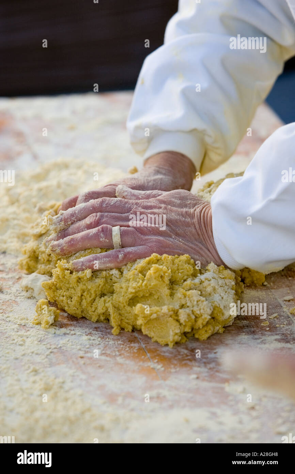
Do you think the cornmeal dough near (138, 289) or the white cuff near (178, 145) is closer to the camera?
The cornmeal dough.

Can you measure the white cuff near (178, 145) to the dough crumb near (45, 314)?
Roughly 12.1 inches.

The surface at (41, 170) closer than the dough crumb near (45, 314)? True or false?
False.

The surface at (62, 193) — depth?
Roughly 40.4 inches.

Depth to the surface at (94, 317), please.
Roughly 30.2 inches.

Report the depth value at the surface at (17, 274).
Roughly 34.0 inches.

